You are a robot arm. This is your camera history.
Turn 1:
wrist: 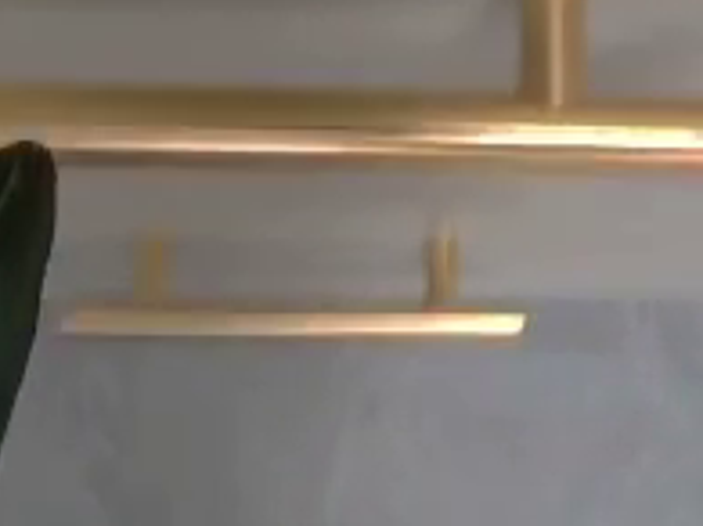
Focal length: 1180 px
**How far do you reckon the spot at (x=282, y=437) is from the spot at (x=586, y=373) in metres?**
They're about 0.151 m apart.

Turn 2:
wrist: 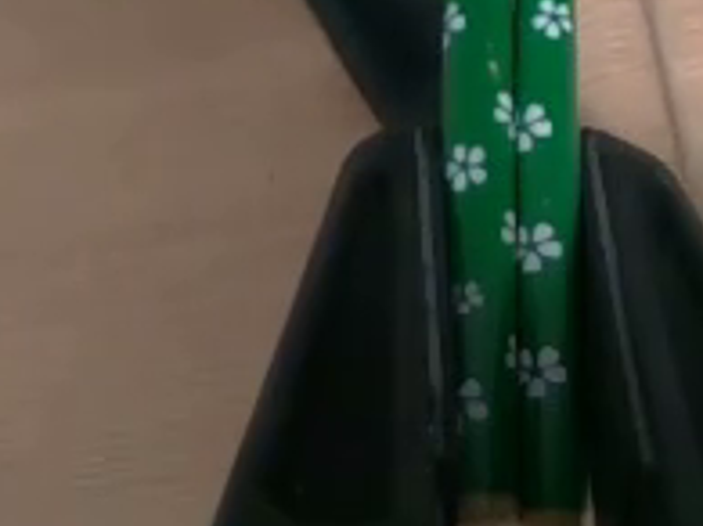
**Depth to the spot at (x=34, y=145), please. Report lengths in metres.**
Roughly 0.165 m from the viewpoint.

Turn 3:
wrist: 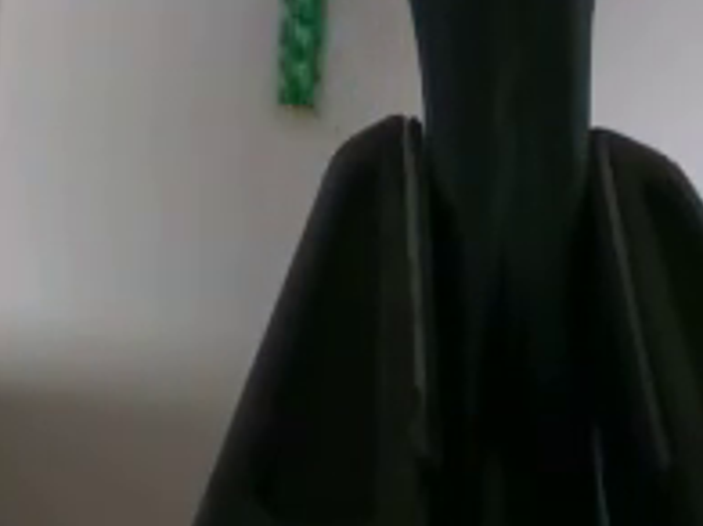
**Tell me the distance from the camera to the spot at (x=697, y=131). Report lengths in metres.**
Approximately 0.367 m.

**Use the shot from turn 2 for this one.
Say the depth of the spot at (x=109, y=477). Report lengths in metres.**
I'd say 0.155 m.

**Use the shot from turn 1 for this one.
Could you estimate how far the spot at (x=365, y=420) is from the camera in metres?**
0.580 m from the camera.

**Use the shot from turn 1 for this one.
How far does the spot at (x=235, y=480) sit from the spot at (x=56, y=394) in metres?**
Roughly 0.096 m.

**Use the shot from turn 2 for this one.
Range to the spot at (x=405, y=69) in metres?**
Close to 0.152 m.

